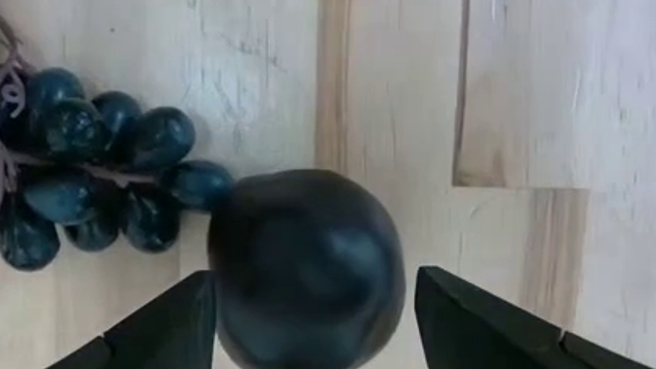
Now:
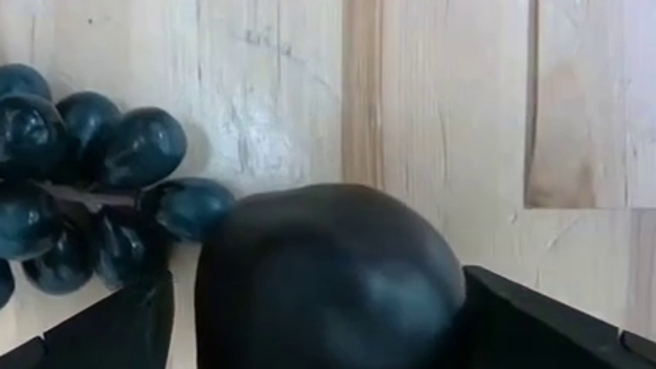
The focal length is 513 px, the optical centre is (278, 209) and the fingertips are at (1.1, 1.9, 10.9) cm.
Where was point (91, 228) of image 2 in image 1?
[121, 199]
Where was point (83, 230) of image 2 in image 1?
[113, 200]
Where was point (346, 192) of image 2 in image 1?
[318, 176]
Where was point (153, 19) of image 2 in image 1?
[164, 30]
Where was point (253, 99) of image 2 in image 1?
[245, 97]
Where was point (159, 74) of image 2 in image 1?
[169, 75]
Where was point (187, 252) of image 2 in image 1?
[195, 218]
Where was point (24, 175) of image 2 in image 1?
[72, 160]
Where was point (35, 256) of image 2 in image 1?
[80, 222]
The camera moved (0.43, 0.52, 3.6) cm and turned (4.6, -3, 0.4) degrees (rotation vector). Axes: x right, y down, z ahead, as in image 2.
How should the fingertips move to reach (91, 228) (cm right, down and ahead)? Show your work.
Same point in image 1: (121, 199)
Lens distortion: small
Corrected for the turn = (121, 199) rotated by (-4.6, 3, -0.4) degrees = (150, 241)
Parallax in x = 150 − 91 = 59 px
Pixels from centre = 150 − 278 = -128 px
Depth = (focal length × move right − pixels from centre × move ahead) ÷ parallax = (513 × 0.43 − (-128) × 3.6) ÷ 59 = (220.59 − (-460.8)) ÷ 59 = 681.39 ÷ 59 = 11.5 cm
Right of the camera = (x − centre x) × depth ÷ focal length = (91 − 278) × 11.5 ÷ 513 = -4.2 cm
Down from the camera = (y − centre y) × depth ÷ focal length = (228 − 209) × 11.5 ÷ 513 = 0.4 cm
Offset = (right, down, depth) − fingertips = (-4.2, 0.4, 11.5) − (1.1, 1.9, 10.9) = (-5.3, -1.5, 0.6) cm
Would closing now pinch that exact spot? no
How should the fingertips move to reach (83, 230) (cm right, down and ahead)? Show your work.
Same point in image 1: (113, 200)
Lens distortion: small
Corrected for the turn = (113, 200) rotated by (-4.6, 3, -0.4) degrees = (142, 242)
Parallax in x = 142 − 83 = 59 px
Pixels from centre = 142 − 278 = -136 px
Depth = (focal length × move right − pixels from centre × move ahead) ÷ parallax = (513 × 0.43 − (-136) × 3.6) ÷ 59 = (220.59 − (-489.6)) ÷ 59 = 710.19 ÷ 59 = 12.0 cm
Right of the camera = (x − centre x) × depth ÷ focal length = (83 − 278) × 12.0 ÷ 513 = -4.6 cm
Down from the camera = (y − centre y) × depth ÷ focal length = (230 − 209) × 12.0 ÷ 513 = 0.5 cm
Offset = (right, down, depth) − fingertips = (-4.6, 0.5, 12.0) − (1.1, 1.9, 10.9) = (-5.7, -1.4, 1.1) cm
Would closing now pinch that exact spot? no
